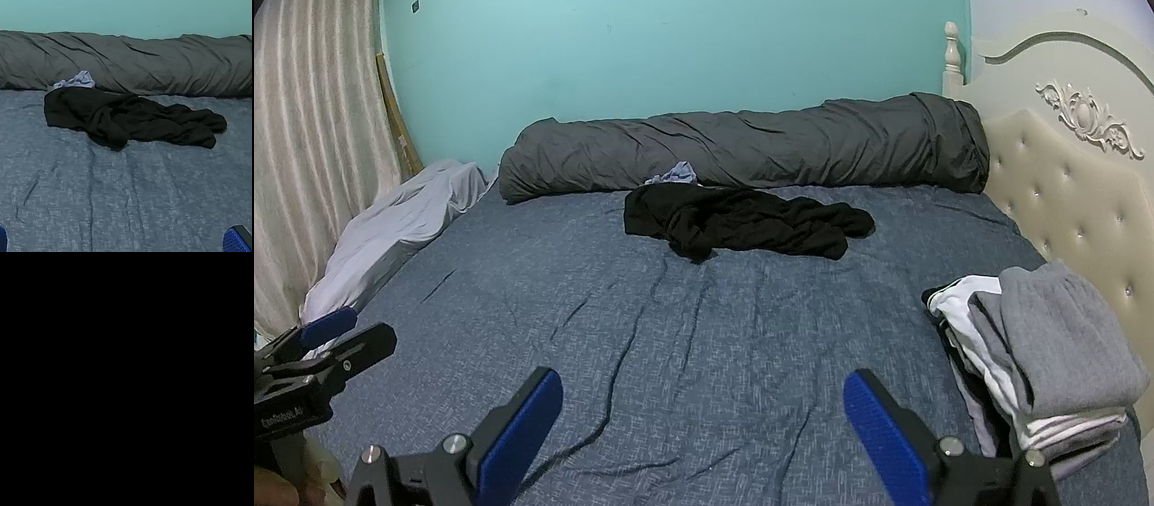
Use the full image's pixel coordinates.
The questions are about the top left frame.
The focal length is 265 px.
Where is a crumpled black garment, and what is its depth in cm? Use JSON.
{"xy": [134, 118], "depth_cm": 89.2}
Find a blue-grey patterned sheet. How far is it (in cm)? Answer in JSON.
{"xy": [69, 205], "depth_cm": 57.9}
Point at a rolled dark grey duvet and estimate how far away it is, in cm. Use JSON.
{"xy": [108, 64], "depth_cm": 105.0}
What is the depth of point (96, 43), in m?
1.105
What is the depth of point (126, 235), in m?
0.527
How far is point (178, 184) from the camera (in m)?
0.671
